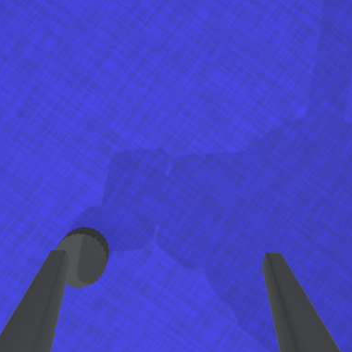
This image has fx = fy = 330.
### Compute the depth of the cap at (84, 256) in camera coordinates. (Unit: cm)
~16 cm

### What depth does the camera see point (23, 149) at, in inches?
~7 in

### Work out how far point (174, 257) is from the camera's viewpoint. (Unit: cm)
~18 cm

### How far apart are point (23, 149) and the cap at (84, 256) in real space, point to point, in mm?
~64 mm

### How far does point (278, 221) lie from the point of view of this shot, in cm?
~19 cm

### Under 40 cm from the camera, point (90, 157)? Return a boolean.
True

